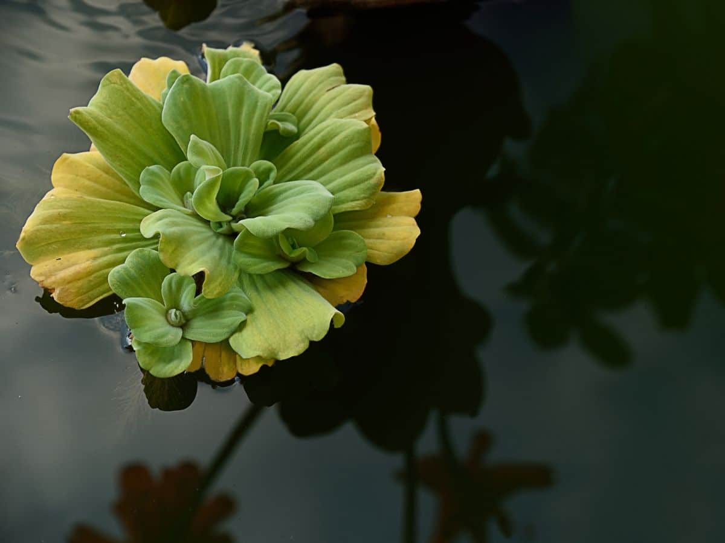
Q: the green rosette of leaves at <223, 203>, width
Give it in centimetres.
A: 14.1 centimetres.
